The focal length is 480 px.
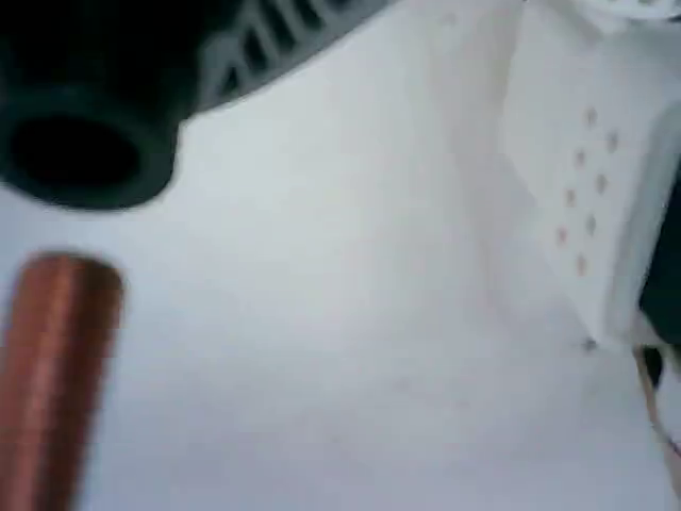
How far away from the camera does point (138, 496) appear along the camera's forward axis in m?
0.215

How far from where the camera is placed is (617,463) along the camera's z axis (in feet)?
0.700

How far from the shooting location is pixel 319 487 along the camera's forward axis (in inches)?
8.28

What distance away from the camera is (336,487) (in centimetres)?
21.1

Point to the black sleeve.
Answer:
[116,96]

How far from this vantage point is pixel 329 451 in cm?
21.4

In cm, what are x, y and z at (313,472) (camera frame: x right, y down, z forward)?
(-0.9, 9.8, 21.1)

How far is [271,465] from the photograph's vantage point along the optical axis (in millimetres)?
211

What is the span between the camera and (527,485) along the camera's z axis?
0.698ft

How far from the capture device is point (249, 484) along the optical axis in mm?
209
